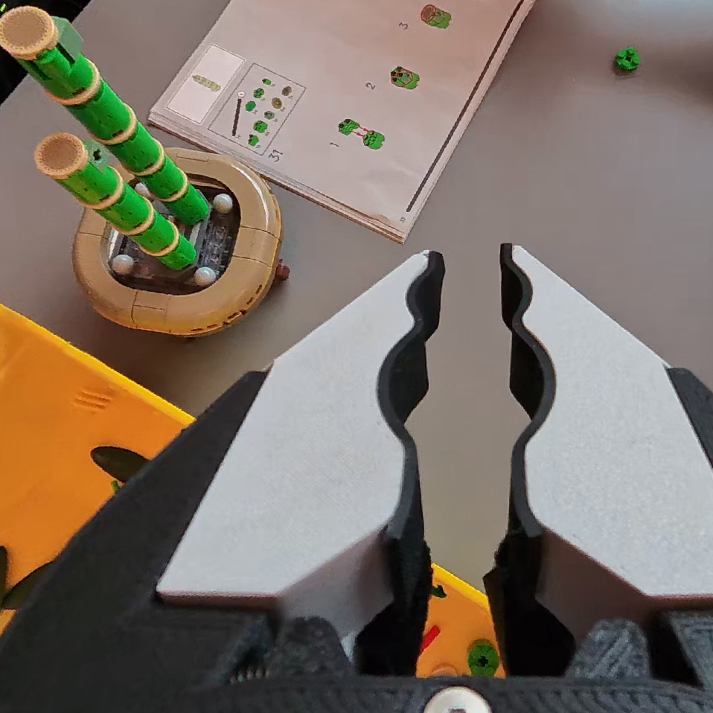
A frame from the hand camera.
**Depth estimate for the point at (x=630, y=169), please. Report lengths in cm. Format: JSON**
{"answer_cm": 35.1}

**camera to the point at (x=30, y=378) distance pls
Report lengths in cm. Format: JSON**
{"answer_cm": 30.6}

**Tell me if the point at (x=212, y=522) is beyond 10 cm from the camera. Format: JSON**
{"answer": false}

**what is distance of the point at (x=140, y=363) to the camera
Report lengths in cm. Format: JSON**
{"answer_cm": 36.8}

